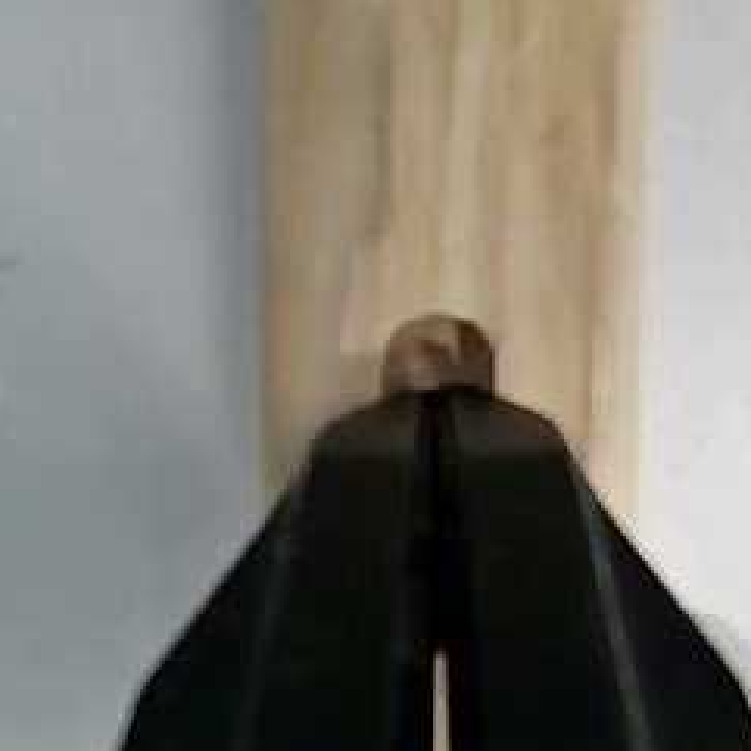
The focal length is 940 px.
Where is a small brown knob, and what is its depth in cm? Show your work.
Pixel: (440, 353)
Edge pixels: (385, 356), (494, 350)
Apparent span = √((494 − 385)² + (356 − 350)²) = 109 px
Actual span ≈ 1.2 cm
Depth = focal length × actual span ÷ apparent span = 940 × 1.2 ÷ 109 = 10.3 cm
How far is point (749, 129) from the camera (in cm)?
9.8
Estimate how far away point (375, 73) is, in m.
0.100
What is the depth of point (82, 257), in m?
0.104
